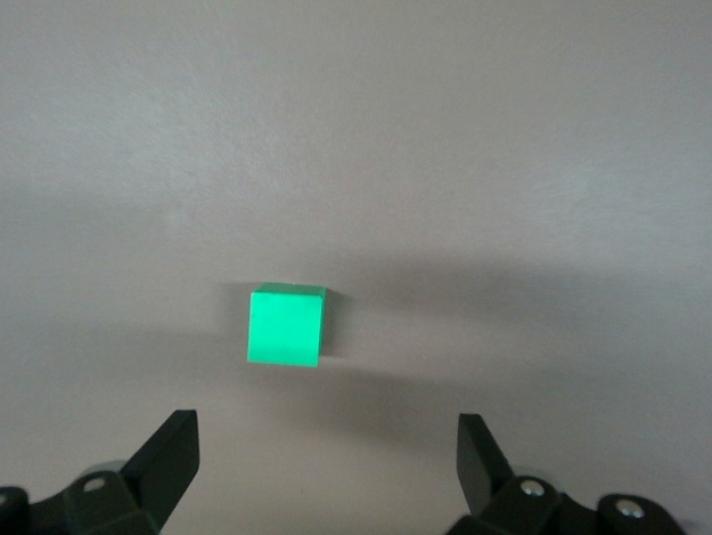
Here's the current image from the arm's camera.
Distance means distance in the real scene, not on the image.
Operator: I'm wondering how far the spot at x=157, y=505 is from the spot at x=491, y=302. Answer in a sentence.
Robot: It comes to 18.8 centimeters.
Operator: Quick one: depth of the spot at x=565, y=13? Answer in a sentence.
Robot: Its depth is about 22.9 centimeters.
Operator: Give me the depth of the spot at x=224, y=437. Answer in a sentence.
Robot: The depth is 25.5 centimeters.
